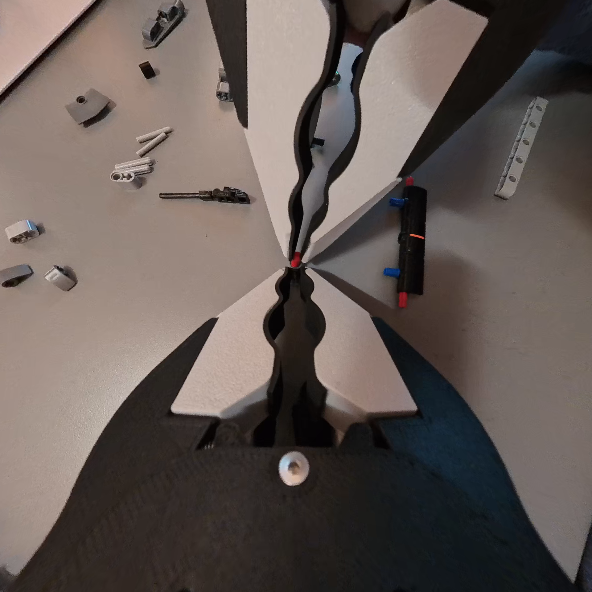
How far is the grey table located at (160, 320) from me, looking through this camera? Tell me briefly. 14.7cm, roughly.
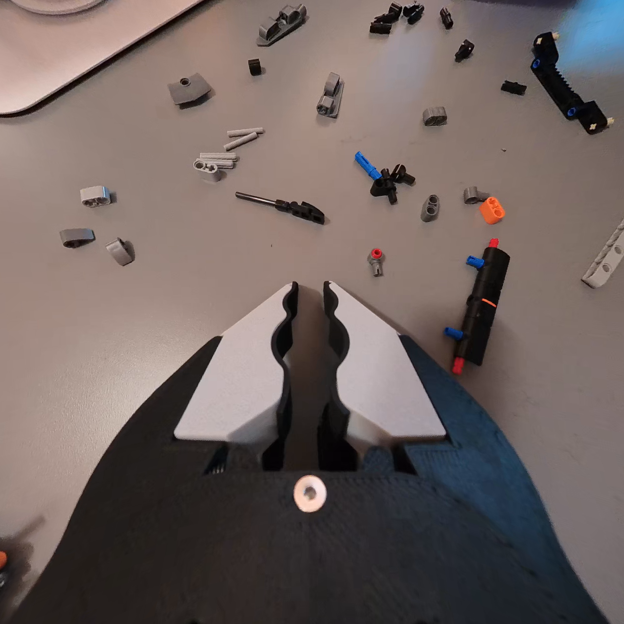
How far is the grey desk located at (101, 337) from me, looking through this camera? Tell me briefly. 14.5cm, roughly.
